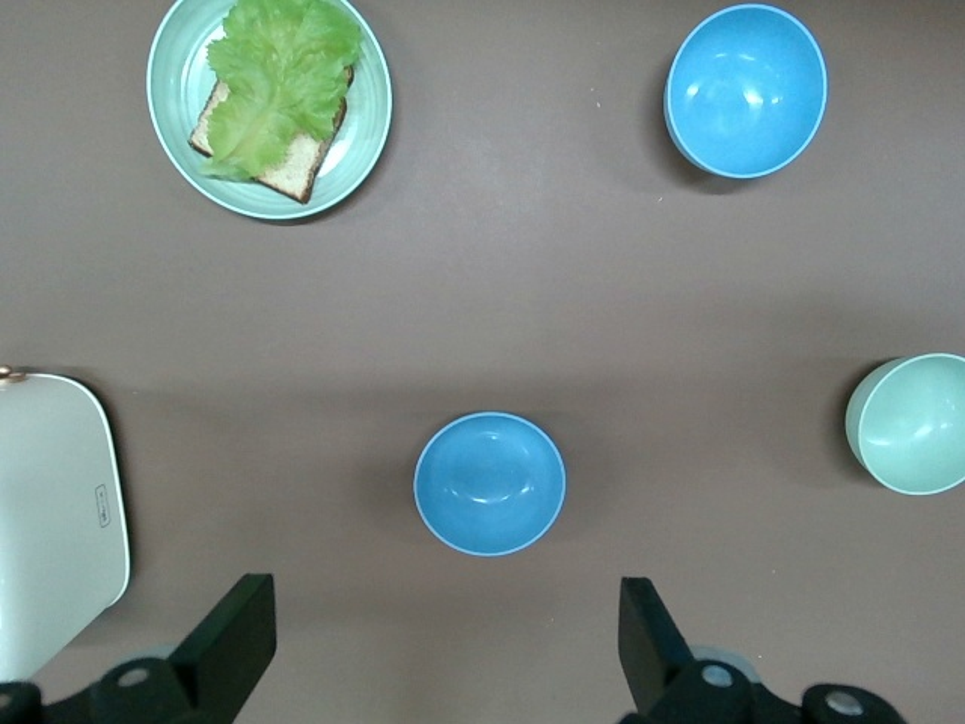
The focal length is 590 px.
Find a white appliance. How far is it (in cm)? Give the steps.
Location: (65, 551)
Edges: (64, 377), (64, 646)
Size in the image = 646 - 377 = 269 px
Actual size ≈ 22.4 cm
Depth = focal length * actual size / size in the image = 590 * 22.4 / 269 = 49.1 cm
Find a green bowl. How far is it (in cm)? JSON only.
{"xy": [906, 408], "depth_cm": 57.0}
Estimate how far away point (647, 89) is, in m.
0.514
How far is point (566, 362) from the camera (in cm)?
55.3
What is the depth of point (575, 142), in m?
0.519
